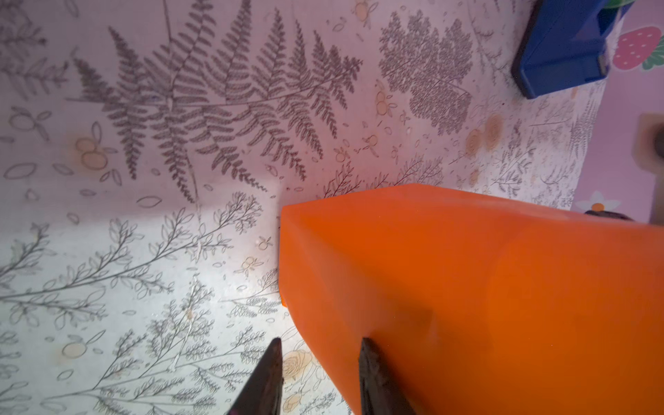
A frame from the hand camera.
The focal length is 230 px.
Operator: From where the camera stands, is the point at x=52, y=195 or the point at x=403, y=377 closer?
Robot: the point at x=403, y=377
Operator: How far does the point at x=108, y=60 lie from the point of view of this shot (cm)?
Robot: roughly 10.4 cm
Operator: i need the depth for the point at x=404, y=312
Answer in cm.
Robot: roughly 7.6 cm
